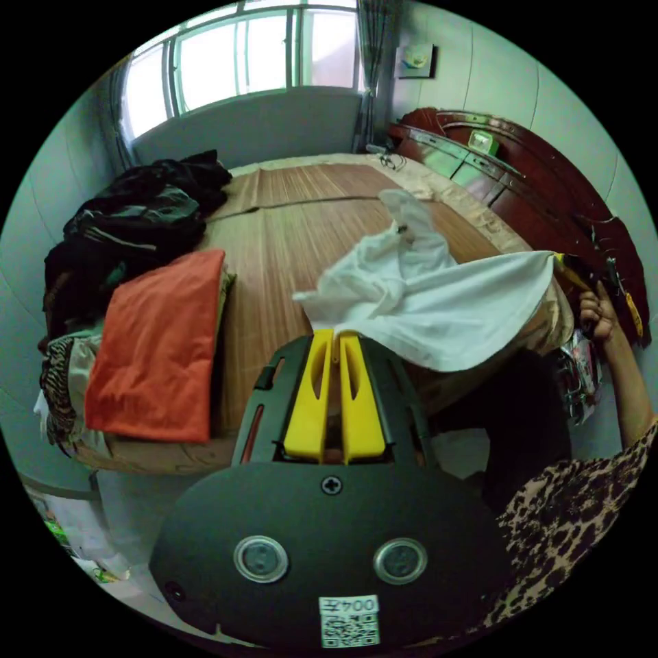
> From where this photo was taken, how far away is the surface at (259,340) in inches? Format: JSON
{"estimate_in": 18.7}
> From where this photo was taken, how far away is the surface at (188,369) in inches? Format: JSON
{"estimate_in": 14.1}
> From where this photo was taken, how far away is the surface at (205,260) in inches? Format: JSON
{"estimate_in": 19.7}
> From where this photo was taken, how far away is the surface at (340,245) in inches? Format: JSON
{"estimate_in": 26.9}
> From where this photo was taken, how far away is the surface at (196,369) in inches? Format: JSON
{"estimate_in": 14.2}
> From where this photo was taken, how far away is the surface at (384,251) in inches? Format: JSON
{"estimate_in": 24.3}
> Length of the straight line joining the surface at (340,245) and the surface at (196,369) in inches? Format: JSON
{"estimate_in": 24.4}
